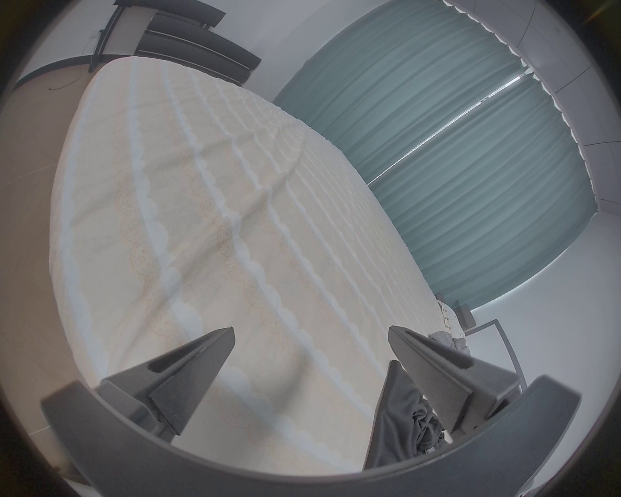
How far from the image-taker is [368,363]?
0.688 ft

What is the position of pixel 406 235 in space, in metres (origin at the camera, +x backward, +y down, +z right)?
(-1.455, -0.122, 0.917)

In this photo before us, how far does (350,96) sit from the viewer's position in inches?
49.93

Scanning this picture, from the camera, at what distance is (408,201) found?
136.6cm

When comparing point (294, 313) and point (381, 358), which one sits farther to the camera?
point (381, 358)

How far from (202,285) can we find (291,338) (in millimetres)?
95

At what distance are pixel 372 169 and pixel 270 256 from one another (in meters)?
1.58

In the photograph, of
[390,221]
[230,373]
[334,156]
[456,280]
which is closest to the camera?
[230,373]

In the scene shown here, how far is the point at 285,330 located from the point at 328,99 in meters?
2.04

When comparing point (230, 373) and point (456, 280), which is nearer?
point (230, 373)

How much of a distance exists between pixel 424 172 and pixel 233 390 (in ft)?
5.68

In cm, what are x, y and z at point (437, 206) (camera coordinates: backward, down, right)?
(-124.8, -36.8, 113.7)

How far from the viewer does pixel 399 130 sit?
1196 millimetres

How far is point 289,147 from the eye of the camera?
16.01 inches

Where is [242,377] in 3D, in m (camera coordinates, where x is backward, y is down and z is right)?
(-0.101, 0.096, -0.050)

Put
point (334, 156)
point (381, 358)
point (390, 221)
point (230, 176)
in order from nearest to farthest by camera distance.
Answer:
point (230, 176)
point (381, 358)
point (334, 156)
point (390, 221)

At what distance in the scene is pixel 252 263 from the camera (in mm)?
162

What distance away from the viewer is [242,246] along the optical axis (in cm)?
16.3

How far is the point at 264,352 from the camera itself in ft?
0.41

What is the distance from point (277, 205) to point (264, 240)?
75 mm

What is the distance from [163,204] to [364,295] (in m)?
0.32

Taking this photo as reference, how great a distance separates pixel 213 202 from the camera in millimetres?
160

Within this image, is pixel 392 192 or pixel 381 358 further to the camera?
pixel 392 192
